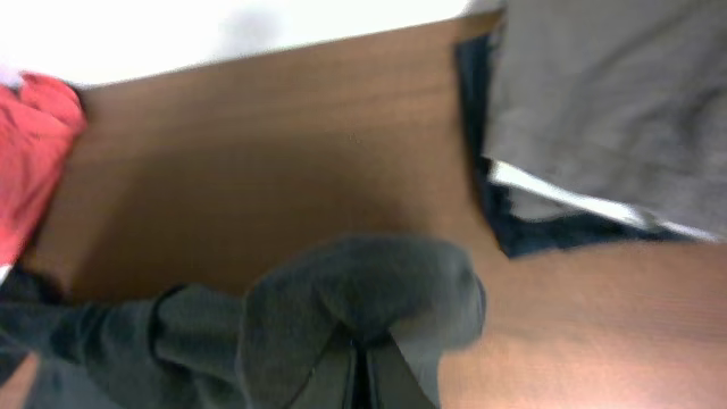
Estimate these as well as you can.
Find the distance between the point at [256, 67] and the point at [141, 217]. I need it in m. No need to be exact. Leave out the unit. 0.30
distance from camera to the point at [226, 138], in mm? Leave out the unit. 567
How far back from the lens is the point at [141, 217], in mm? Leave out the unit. 572
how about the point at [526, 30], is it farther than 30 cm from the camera yes
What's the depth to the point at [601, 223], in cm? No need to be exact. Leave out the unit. 38
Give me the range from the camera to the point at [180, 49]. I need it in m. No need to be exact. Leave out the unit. 0.58
